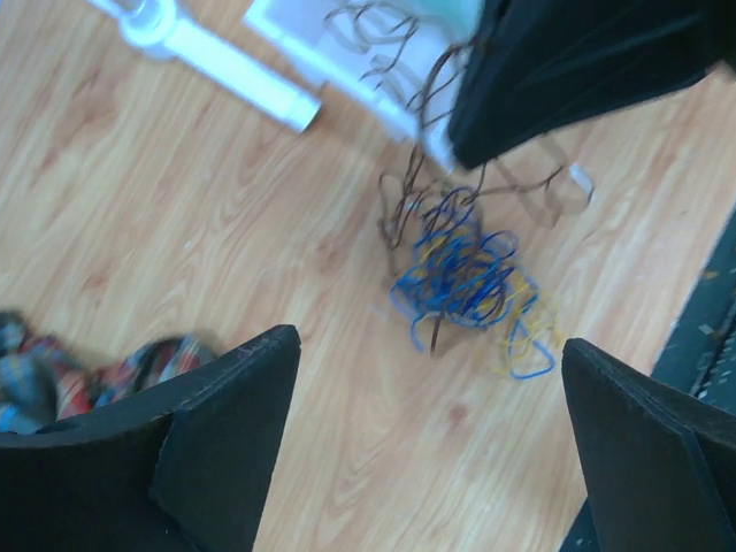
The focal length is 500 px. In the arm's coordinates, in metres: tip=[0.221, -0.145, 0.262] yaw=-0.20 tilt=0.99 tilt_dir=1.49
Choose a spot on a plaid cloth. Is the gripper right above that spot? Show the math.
Plaid cloth: pixel (14, 384)
Going straight down, the gripper lands at: (488, 338)
Error right in the image ≈ -0.374 m
Error up in the image ≈ -0.042 m
Image right, in the arm's axes = (cos(yaw), sin(yaw)) = (cos(-0.20), sin(-0.20)) = (0.980, -0.199)
Image up, in the arm's axes = (-sin(yaw), cos(yaw)) = (0.199, 0.980)
Move = error right × image right + error up × image up = -0.374 × (0.980, -0.199) + (-0.042) × (0.199, 0.980) = (-0.375, 0.033) m
Goal = tip + move = (0.221, -0.145) + (-0.375, 0.033) = (-0.154, -0.112) m
Distance to move = √((-0.375)² + 0.033²) = 0.376 m
Lined up (within 0.02 m)? 0.376 ≥ 0.02, so no
